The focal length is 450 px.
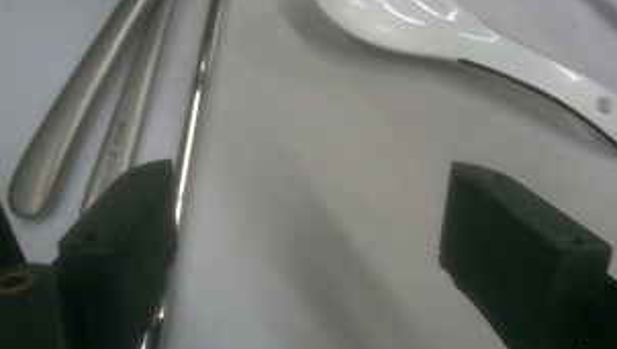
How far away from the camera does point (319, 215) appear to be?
0.155 m

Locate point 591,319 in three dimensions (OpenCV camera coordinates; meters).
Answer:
(0.043, 0.022, 0.072)

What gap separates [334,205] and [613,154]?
10.2cm

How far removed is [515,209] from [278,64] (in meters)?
0.111

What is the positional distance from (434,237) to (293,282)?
0.164ft

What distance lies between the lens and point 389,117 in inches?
6.52

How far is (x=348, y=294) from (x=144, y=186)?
86 millimetres

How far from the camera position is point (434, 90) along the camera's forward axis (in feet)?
0.556

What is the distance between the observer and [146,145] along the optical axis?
158 mm

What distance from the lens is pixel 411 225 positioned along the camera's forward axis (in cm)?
15.6

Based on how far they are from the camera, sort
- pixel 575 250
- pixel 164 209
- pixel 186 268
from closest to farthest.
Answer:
pixel 575 250, pixel 164 209, pixel 186 268

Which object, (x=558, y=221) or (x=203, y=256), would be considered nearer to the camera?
(x=558, y=221)

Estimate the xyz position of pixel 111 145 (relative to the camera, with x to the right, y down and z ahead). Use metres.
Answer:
(-0.071, -0.010, 0.154)

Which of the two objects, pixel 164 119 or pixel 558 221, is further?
pixel 164 119

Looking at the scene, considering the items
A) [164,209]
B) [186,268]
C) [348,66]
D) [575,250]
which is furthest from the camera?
[348,66]

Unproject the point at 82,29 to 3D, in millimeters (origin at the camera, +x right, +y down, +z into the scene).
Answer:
(-90, -58, 167)

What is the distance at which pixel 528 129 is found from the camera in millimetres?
167

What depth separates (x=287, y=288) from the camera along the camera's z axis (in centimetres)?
14.8

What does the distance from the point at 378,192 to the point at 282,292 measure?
0.156 feet

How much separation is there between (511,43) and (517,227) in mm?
107

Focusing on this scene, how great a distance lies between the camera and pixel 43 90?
16.0cm

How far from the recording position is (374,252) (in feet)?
0.502

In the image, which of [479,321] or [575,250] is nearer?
[575,250]
